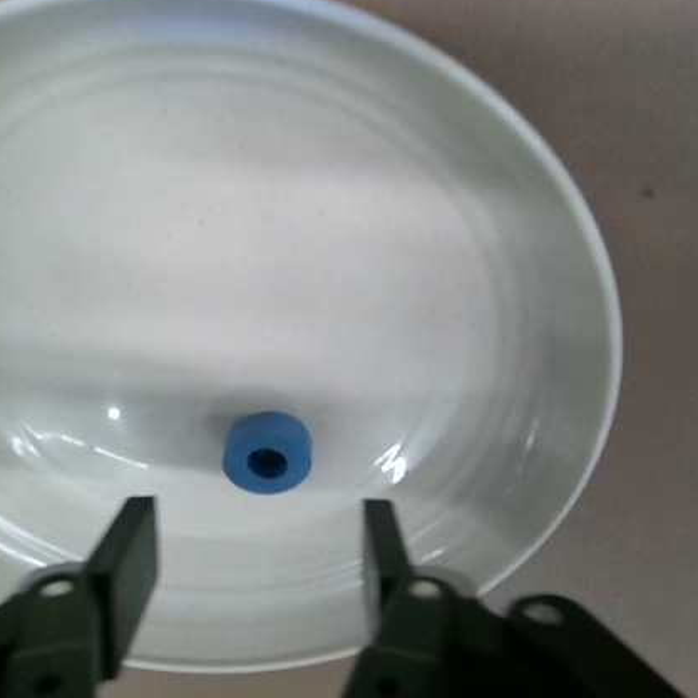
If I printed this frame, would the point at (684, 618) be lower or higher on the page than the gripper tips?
The point at (684, 618) is lower in the frame.

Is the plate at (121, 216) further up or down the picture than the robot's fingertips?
The plate at (121, 216) is further up in the picture.

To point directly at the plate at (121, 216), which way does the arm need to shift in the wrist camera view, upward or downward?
Should be up.

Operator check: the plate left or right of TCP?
Left, as far as I can tell.

